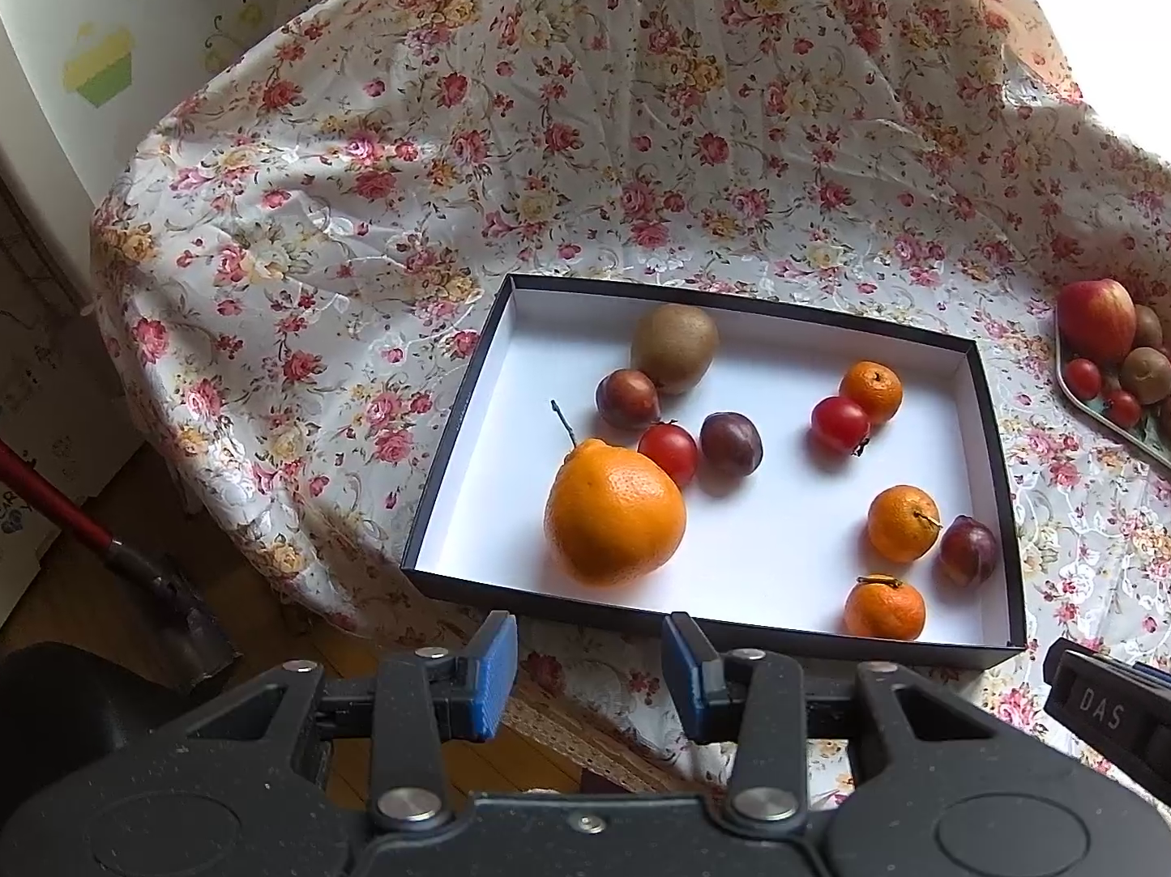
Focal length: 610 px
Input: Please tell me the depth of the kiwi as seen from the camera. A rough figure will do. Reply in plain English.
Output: The estimated depth of the kiwi from the camera is 34 centimetres.
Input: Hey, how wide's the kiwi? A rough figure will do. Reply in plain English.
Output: Measured across, the kiwi comes to 5 centimetres.
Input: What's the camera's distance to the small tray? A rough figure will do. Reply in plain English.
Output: The range from the camera to the small tray is 34 centimetres.
